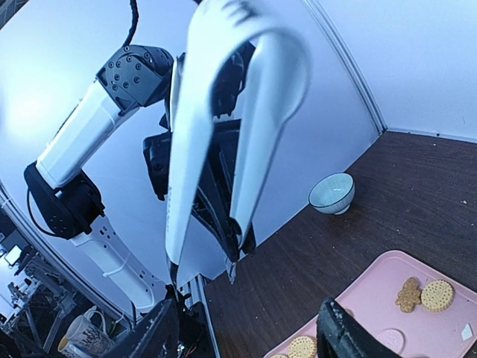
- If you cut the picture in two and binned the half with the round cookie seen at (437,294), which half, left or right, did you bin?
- right
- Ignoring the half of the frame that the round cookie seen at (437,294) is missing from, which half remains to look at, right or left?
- right
